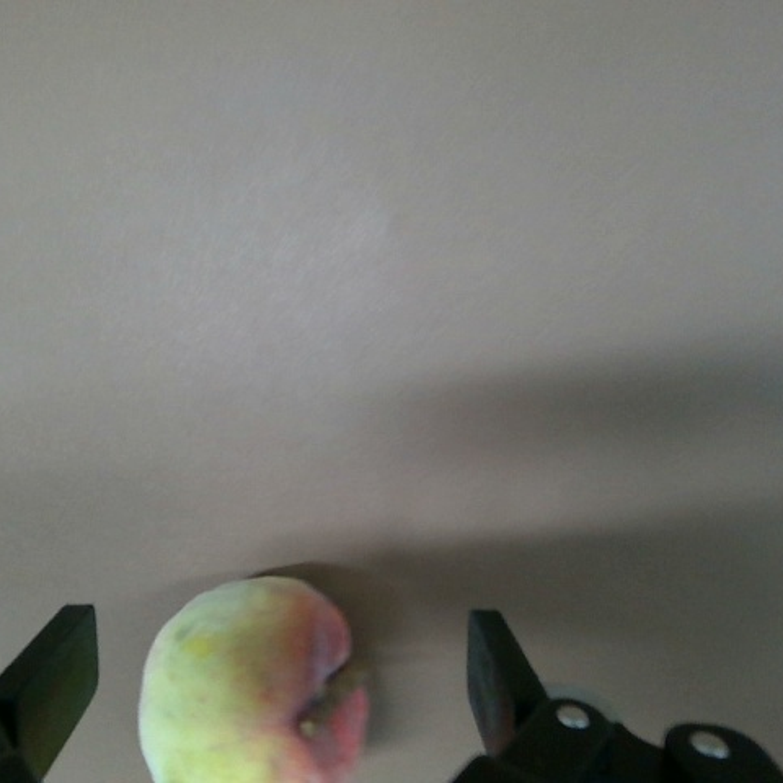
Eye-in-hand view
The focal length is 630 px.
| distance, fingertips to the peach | 40 millimeters |
